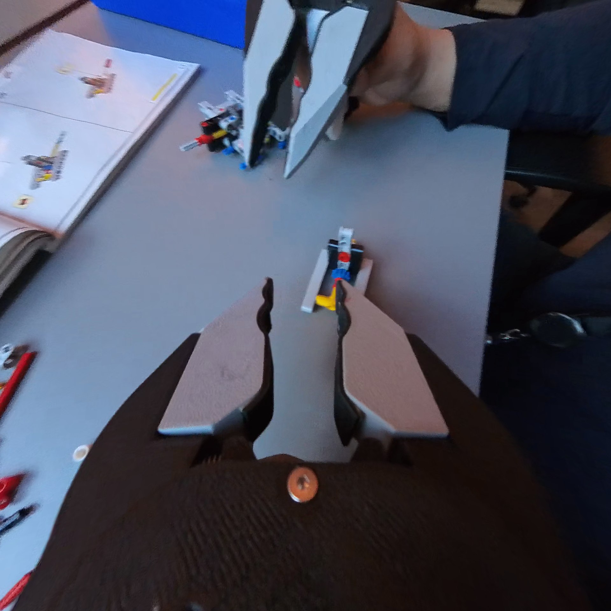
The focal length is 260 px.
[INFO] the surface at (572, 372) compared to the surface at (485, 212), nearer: The surface at (572, 372).
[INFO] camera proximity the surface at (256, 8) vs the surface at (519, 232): The surface at (256, 8).
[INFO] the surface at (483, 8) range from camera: 414 millimetres.
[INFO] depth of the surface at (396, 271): 205 millimetres.
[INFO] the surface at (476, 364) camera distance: 178 millimetres.
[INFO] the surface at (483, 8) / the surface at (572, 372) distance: 582 millimetres.
